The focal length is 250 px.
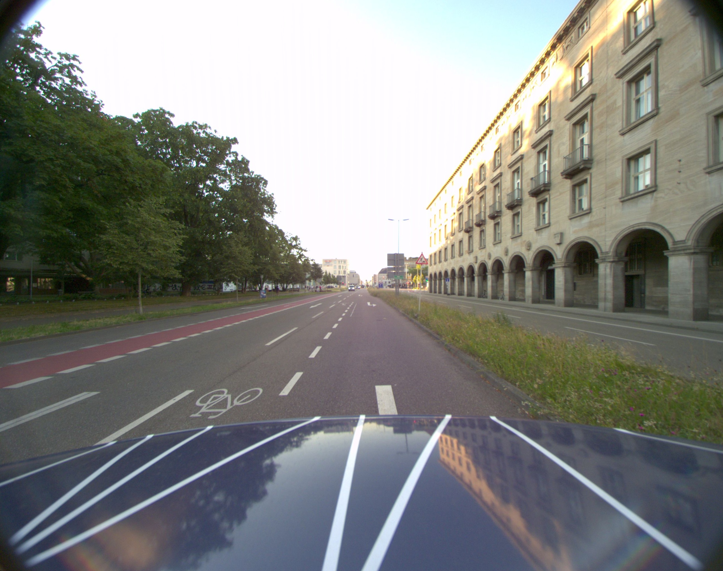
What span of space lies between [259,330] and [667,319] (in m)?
19.1

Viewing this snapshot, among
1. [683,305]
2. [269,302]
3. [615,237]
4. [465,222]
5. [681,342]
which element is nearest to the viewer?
[681,342]

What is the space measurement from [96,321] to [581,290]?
33037 millimetres

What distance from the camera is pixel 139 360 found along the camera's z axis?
6161 millimetres

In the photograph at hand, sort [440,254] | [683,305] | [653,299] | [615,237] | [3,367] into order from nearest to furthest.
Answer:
1. [3,367]
2. [683,305]
3. [615,237]
4. [653,299]
5. [440,254]

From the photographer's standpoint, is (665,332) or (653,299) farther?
(653,299)

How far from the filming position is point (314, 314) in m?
15.4

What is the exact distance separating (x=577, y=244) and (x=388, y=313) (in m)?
14.6

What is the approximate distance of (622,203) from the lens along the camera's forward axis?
14408mm

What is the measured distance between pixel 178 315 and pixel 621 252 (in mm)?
26423

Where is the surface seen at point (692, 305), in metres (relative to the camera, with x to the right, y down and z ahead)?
(14.82, 0.75, 11.41)

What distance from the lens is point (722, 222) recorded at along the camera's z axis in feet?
42.2

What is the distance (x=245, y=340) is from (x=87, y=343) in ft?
17.6

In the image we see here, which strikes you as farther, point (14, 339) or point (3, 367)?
point (14, 339)

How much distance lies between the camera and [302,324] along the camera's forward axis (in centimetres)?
1137

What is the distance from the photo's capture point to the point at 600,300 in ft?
52.0

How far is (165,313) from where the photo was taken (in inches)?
654

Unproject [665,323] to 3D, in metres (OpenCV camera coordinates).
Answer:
(13.73, 1.60, 11.51)

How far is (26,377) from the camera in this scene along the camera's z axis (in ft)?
16.8

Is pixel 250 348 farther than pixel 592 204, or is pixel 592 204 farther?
pixel 592 204

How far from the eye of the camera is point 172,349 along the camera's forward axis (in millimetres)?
7188

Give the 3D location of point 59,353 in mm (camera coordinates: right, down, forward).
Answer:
(-8407, 1813, 7031)

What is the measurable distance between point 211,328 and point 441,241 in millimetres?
45322
